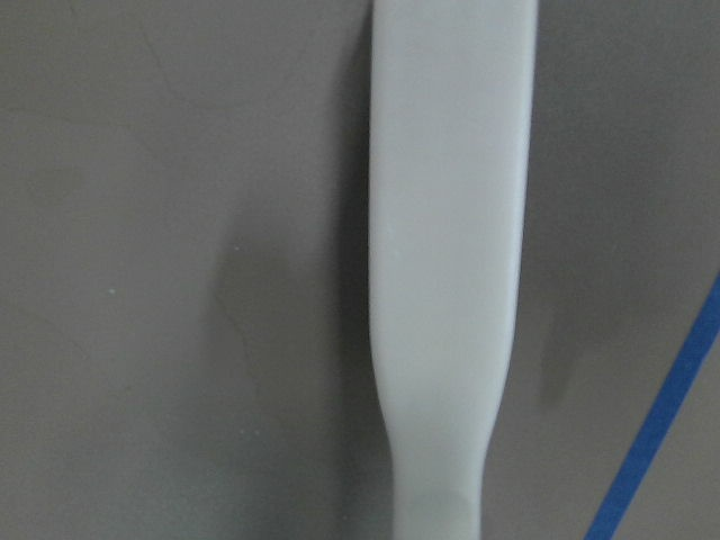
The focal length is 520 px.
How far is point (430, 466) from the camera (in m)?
0.140
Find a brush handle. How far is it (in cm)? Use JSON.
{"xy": [451, 59], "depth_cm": 12.5}
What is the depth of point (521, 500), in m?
0.200
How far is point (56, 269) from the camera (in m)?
0.188
